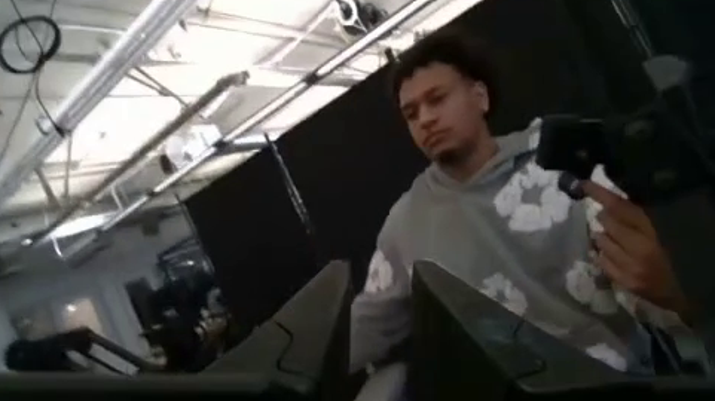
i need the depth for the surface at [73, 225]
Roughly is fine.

Around 465 cm.

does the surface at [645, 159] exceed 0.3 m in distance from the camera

No.

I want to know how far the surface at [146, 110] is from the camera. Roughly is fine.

Around 389 cm.

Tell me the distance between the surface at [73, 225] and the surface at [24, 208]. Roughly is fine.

Around 46 cm.

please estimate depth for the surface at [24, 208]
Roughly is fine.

Around 452 cm.

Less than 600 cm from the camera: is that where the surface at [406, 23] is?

Yes.

